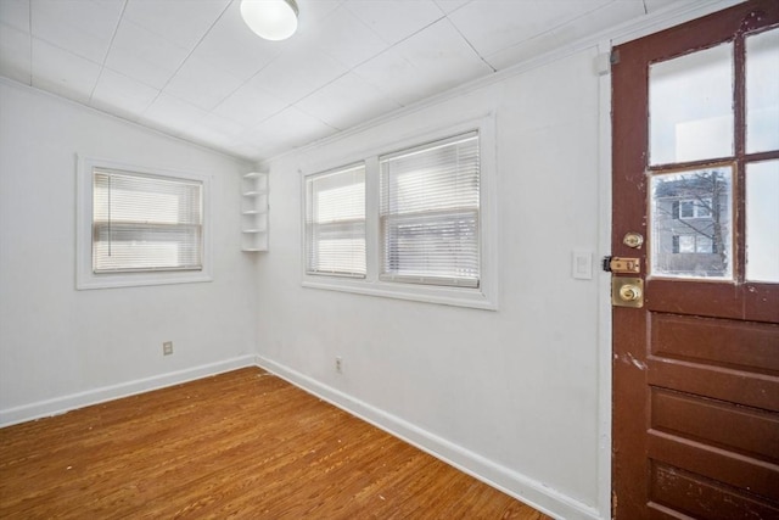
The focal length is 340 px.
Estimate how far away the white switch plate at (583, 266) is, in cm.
161.2
